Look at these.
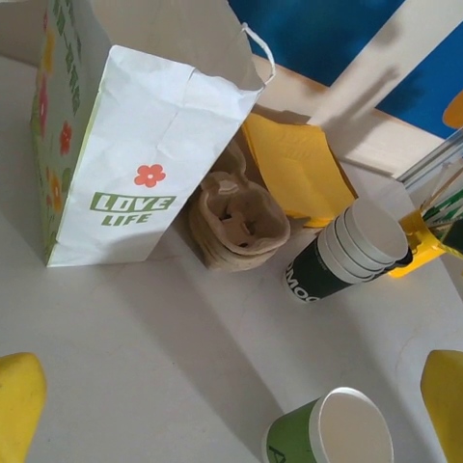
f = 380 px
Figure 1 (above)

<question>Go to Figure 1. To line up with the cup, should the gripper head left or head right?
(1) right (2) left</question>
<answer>1</answer>
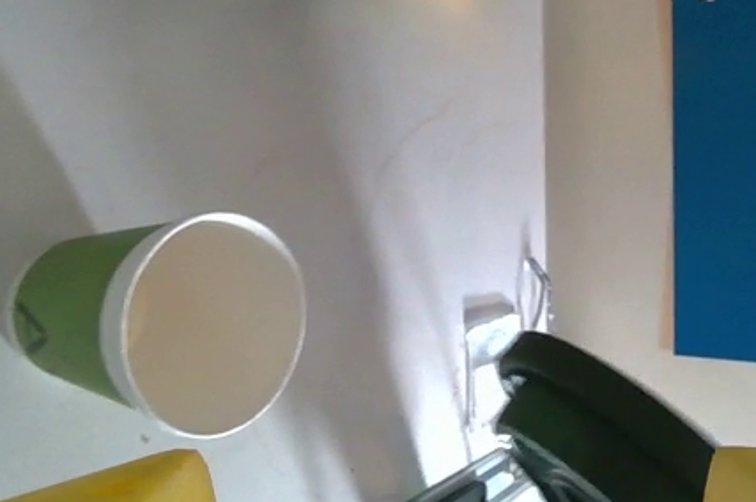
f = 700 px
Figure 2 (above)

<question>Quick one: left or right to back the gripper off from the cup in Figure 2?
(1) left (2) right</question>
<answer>2</answer>
